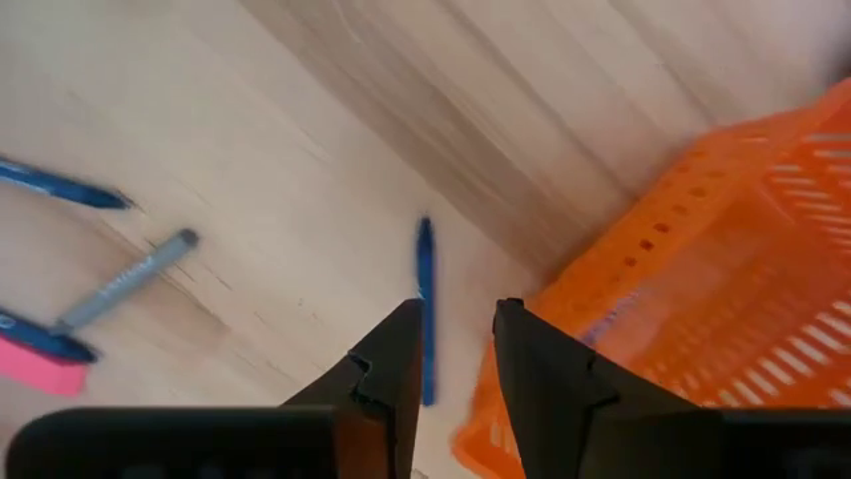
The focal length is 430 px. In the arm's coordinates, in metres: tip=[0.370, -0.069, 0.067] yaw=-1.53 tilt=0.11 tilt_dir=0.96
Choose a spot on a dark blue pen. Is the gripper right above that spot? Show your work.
Dark blue pen: at (426, 278)
Going straight down, the gripper lands at: (464, 238)
Gap right in the image: about -0.016 m
Gap up in the image: about -0.017 m
Image right, in the arm's axes = (cos(yaw), sin(yaw)) = (cos(-1.53), sin(-1.53)) = (0.041, -0.999)
Image up, in the arm's axes = (-sin(yaw), cos(yaw)) = (0.999, 0.041)
Move = gap right * image right + gap up * image up = -0.016 * (0.041, -0.999) + (-0.017) * (0.999, 0.041) = (-0.018, 0.015) m
New position = tip + move = (0.370, -0.069) + (-0.018, 0.015) = (0.352, -0.054) m
Distance to move = sqrt((-0.018)^2 + 0.015^2) = 0.023 m
Lined up (within 0.02 m)? 0.023 >= 0.02, so no
